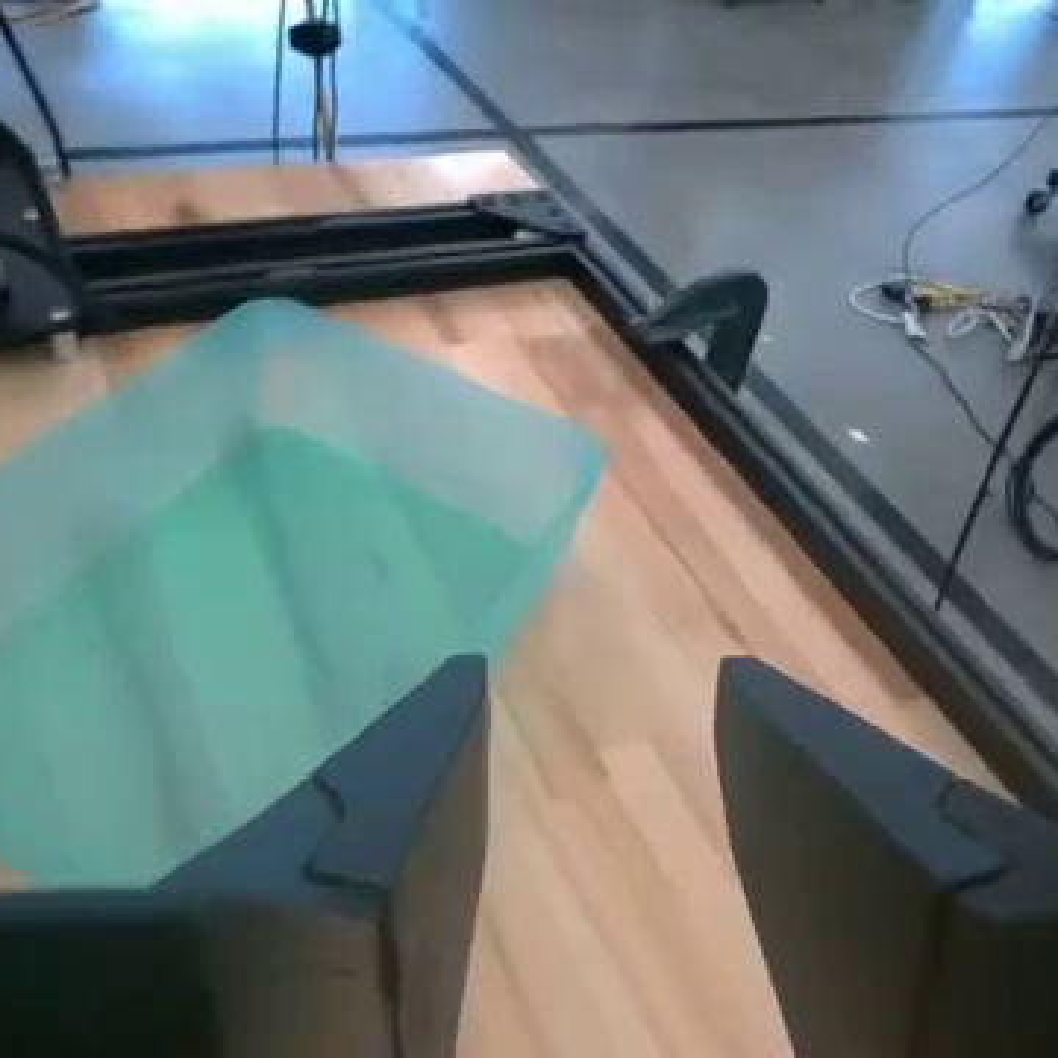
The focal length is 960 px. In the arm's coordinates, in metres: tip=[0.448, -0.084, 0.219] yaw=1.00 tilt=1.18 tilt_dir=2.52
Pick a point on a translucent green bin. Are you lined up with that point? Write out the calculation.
Translucent green bin: at (210, 615)
Going straight down, the gripper lands: below the picture
Offset right in the picture: about -0.113 m
Offset up in the picture: about 0.198 m
Picture right, in the arm's axes = (cos(yaw), sin(yaw)) = (cos(1.00), sin(1.00)) = (0.540, 0.841)
Picture up, in the arm's axes = (-sin(yaw), cos(yaw)) = (-0.841, 0.540)
Move = offset right * picture right + offset up * picture up = -0.113 * (0.540, 0.841) + 0.198 * (-0.841, 0.540) = (-0.228, 0.012) m
Target = tip + move = (0.448, -0.084) + (-0.228, 0.012) = (0.220, -0.072) m
Distance to move = sqrt((-0.228)^2 + 0.012^2) = 0.228 m
Lined up (within 0.02 m)? 0.228 >= 0.02, so no
